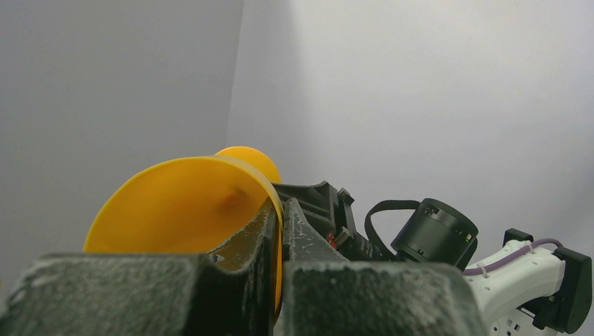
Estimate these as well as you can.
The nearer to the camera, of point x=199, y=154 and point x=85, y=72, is point x=85, y=72.
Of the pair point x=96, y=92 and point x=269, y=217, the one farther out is point x=96, y=92.
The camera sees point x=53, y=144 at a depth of 556 mm.
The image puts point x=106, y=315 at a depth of 30 mm.
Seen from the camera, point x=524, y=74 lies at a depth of 604 mm.
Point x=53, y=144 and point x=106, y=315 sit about 684 mm from each other.
